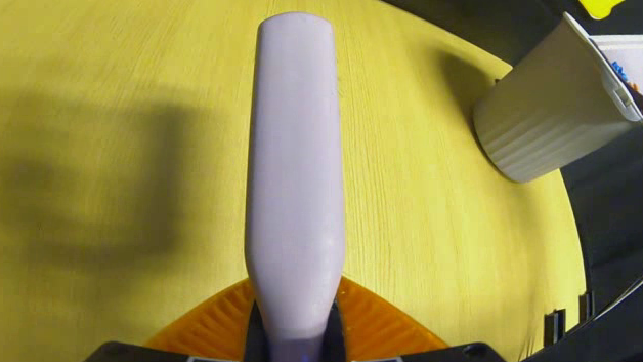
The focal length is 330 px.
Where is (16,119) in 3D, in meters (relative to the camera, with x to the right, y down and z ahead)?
(-0.292, -0.051, 0.208)

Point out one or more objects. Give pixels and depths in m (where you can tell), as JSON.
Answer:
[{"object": "dustpan", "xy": [641, 67]}, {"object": "yellow desktop", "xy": [73, 92], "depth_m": 0.246}, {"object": "garbage bin", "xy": [549, 108], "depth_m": 0.364}, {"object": "white broom handle", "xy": [294, 164], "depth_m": 0.112}]

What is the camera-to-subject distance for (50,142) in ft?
0.730

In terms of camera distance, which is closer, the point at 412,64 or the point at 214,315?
the point at 214,315

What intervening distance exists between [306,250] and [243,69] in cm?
30.7

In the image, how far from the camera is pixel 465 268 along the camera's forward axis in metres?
0.374

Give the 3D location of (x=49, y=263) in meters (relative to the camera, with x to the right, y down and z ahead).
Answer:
(-0.215, 0.089, 0.191)

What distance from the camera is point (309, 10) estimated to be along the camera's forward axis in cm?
44.3

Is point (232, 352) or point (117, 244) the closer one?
point (232, 352)

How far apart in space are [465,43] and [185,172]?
26.75 inches

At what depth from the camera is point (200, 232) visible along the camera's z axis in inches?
10.36

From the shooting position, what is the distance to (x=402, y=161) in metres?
0.397

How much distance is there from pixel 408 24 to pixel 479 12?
17.8cm

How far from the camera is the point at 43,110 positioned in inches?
8.88

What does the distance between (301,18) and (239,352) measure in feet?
0.488

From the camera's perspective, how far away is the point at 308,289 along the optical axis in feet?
0.343

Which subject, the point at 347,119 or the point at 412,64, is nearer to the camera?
the point at 347,119

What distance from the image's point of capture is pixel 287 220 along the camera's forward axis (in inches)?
4.25
